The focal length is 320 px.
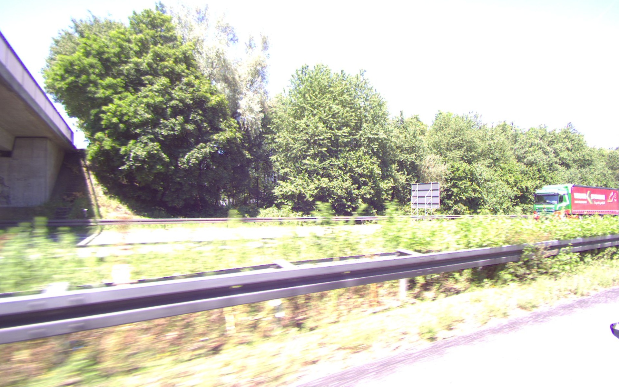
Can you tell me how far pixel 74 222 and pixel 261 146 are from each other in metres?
19.2

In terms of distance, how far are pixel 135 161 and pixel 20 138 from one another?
733 cm

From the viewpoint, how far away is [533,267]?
5806 mm

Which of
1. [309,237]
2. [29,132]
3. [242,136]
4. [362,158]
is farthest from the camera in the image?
[362,158]

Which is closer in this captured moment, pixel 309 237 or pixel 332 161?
pixel 309 237

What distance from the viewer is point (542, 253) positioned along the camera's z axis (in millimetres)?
6309

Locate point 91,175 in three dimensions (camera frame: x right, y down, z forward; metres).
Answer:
(-18.43, -1.66, 26.56)

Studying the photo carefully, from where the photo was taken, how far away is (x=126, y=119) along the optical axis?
76.8ft

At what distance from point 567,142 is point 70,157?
80.3 m

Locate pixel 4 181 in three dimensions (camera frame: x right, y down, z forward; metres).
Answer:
(-20.55, -0.93, 21.19)

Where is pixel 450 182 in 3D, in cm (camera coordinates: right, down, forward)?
(1880, -170, 4296)

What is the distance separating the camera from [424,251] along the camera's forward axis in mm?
4372

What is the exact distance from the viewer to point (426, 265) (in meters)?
4.47

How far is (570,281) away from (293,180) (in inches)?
1158

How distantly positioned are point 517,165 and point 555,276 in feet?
179

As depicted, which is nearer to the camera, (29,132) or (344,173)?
(29,132)

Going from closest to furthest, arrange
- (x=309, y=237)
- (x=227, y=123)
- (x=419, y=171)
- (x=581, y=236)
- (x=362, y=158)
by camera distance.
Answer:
(x=309, y=237), (x=581, y=236), (x=227, y=123), (x=362, y=158), (x=419, y=171)

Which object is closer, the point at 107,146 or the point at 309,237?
the point at 309,237

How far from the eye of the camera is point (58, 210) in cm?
2123

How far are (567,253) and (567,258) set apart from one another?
90mm

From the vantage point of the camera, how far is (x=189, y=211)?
28.6 metres

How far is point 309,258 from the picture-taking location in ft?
13.9

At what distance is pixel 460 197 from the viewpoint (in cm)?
4239
